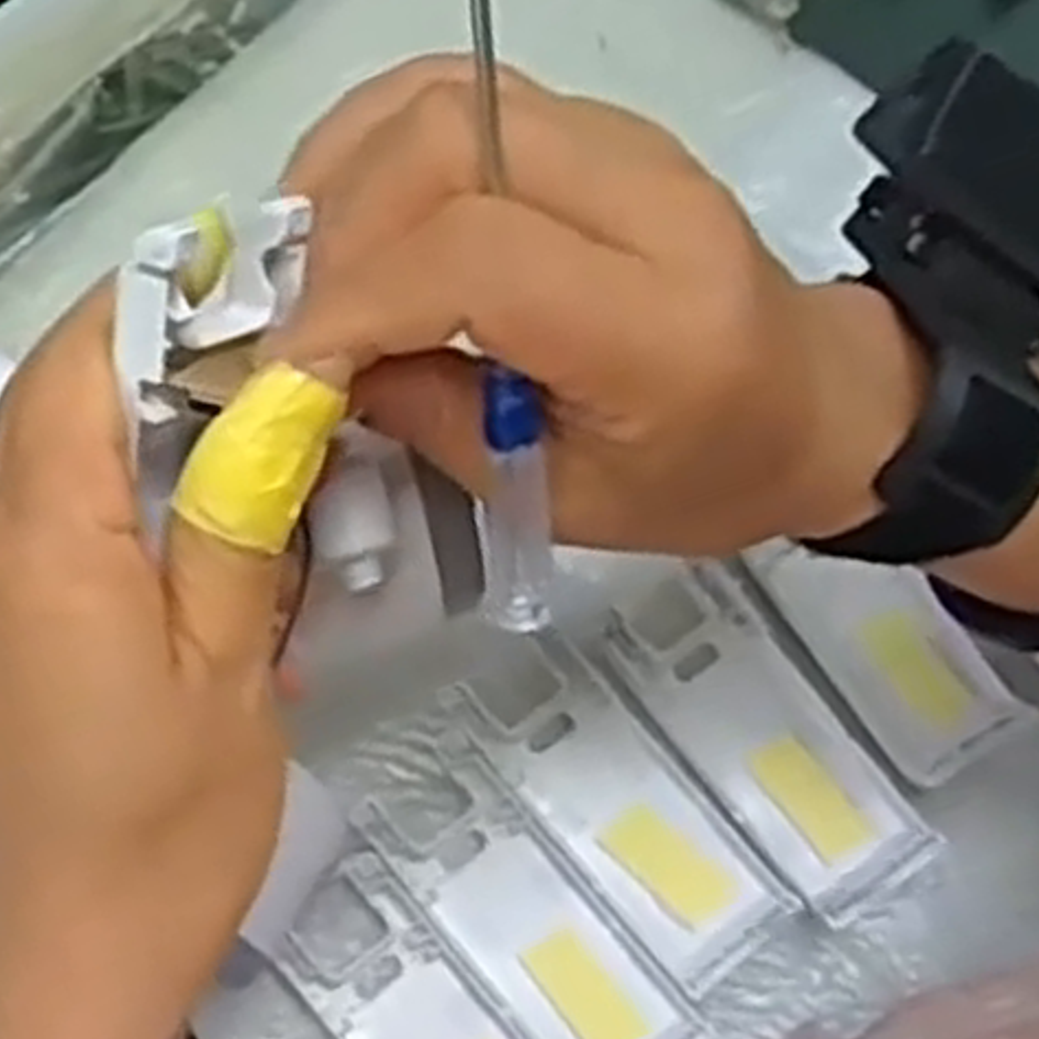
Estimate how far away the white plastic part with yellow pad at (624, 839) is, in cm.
44.2
